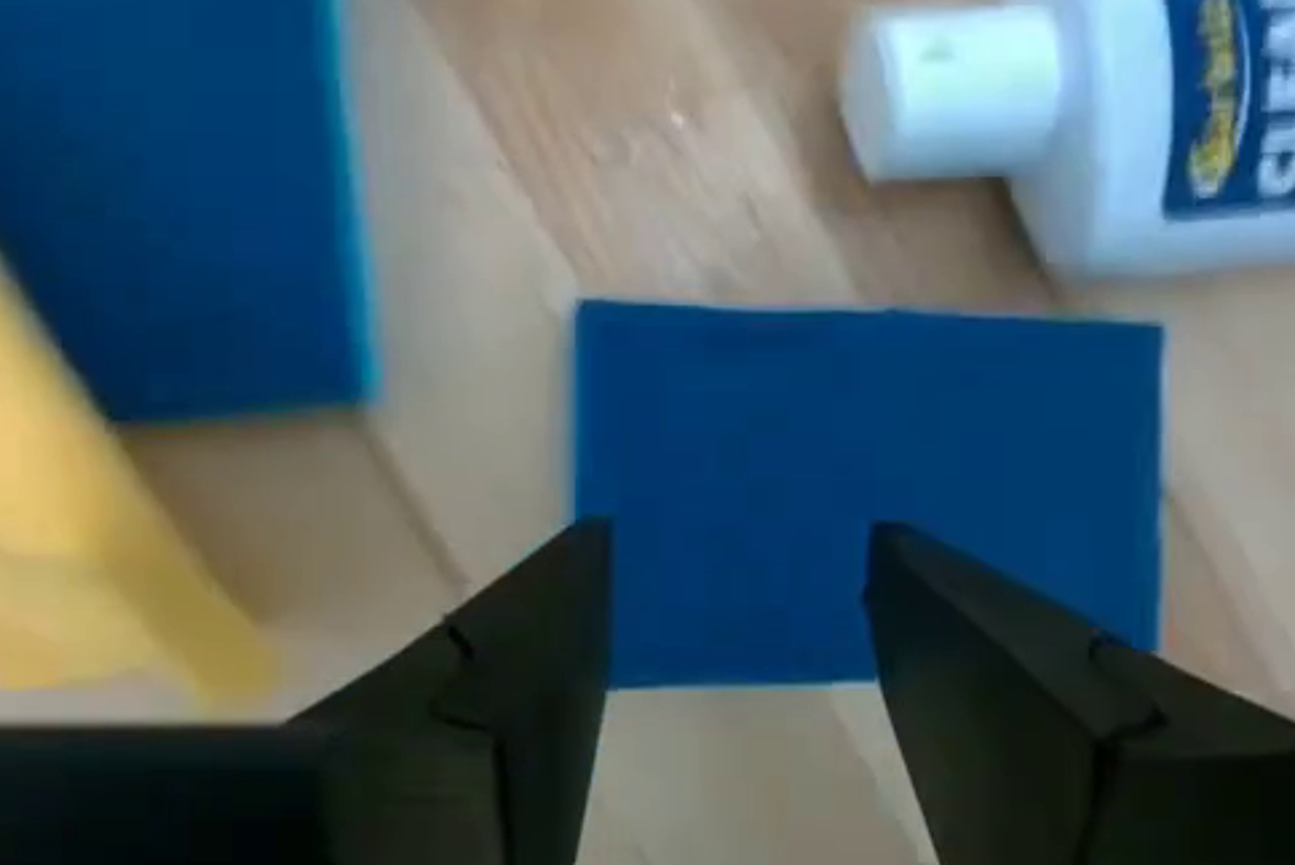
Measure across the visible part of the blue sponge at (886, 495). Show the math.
Real size ≈ 10.7 cm
Edges: (576, 495), (1159, 495)
Size in the image = 1159 - 576 = 583 px
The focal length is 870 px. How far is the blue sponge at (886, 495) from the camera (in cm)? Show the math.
Distance = focal length · real size / size in the image = 870 · 10.7 / 583 = 16.0 cm
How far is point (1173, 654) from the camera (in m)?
0.170
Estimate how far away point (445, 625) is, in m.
0.075
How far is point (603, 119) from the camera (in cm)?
15.2
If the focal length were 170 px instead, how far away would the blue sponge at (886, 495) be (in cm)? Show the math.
Distance = focal length · real size / size in the image = 170 · 10.7 / 583 = 3.1 cm
